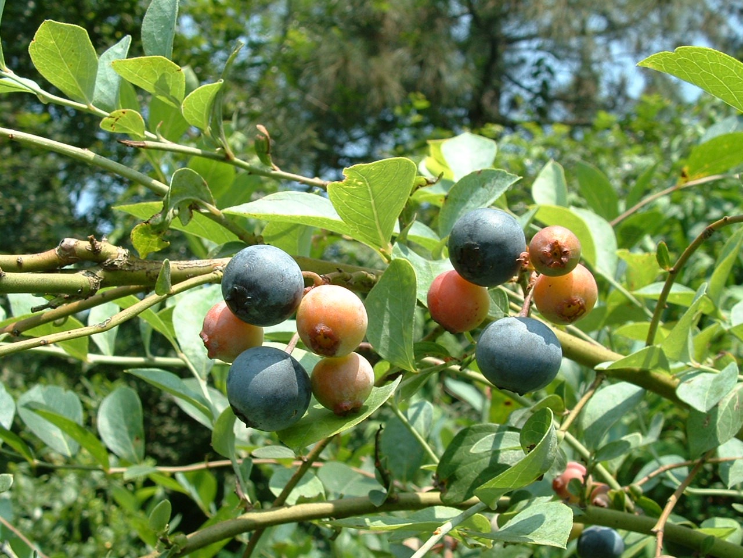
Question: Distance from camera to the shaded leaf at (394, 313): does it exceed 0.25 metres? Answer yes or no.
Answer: no

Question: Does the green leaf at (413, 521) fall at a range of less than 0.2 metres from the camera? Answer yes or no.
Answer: yes

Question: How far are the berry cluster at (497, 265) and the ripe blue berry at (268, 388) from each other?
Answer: 0.04 metres

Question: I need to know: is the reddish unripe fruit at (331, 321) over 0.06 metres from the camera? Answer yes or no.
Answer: yes

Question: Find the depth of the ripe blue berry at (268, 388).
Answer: 0.15 metres

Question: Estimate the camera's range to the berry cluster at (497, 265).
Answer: 0.16 metres

